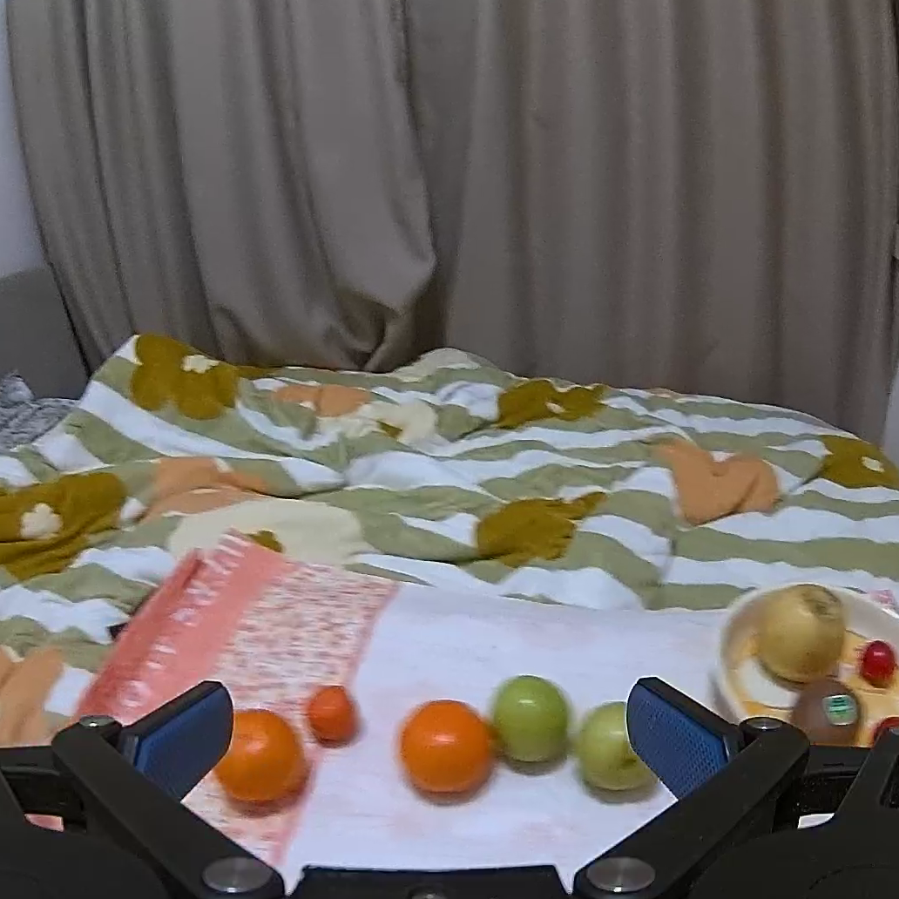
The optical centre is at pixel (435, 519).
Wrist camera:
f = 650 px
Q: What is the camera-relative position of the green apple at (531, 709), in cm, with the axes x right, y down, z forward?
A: (6.2, 10.1, 37.7)
